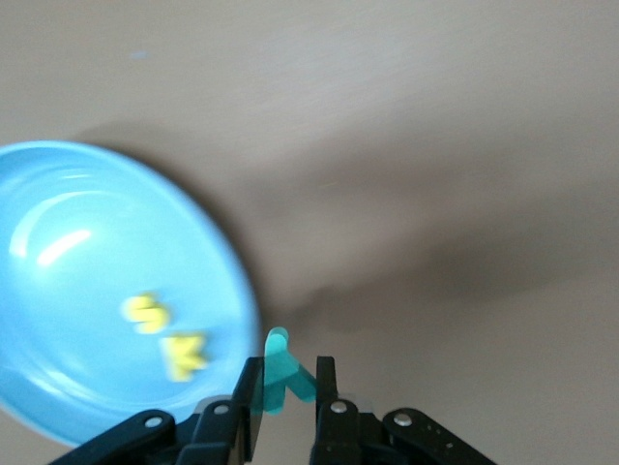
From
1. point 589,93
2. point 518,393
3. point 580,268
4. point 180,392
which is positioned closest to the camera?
point 589,93

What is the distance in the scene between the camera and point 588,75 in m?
0.163

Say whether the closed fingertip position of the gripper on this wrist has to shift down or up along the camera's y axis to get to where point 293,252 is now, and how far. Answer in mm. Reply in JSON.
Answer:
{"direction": "up", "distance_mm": 54}

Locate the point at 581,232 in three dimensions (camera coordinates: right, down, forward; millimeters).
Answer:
(132, -2, 182)

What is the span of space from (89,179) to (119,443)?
15.0cm

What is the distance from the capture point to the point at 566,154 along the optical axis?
0.173 meters

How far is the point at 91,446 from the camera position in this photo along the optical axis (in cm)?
9.9

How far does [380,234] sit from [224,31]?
126 mm

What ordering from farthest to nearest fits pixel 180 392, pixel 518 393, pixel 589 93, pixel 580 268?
pixel 180 392, pixel 518 393, pixel 580 268, pixel 589 93

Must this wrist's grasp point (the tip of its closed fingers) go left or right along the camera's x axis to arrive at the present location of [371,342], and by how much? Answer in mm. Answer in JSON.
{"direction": "right", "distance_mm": 45}

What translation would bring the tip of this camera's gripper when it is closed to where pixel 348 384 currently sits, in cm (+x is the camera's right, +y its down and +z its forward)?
(3.2, 2.7, 6.3)

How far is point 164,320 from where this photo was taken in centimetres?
22.4

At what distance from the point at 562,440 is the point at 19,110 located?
36.1 cm

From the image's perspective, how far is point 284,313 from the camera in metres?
0.218

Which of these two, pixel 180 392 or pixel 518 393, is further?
pixel 180 392

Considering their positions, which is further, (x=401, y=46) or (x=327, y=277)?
(x=327, y=277)

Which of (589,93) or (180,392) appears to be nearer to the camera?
(589,93)

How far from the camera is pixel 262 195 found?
199mm

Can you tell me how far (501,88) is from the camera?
16.9 centimetres

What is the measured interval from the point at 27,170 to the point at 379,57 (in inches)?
7.59

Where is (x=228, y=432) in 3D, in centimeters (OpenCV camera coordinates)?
(-2.3, 5.5, 10.4)

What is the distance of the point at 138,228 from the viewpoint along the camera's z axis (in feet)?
0.686

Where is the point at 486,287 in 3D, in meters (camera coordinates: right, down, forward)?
(0.092, 0.027, 0.197)

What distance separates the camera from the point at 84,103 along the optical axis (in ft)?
0.652

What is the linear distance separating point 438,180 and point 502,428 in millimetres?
155

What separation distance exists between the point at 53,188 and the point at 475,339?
0.816ft

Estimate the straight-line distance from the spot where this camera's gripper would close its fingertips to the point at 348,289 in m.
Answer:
0.063
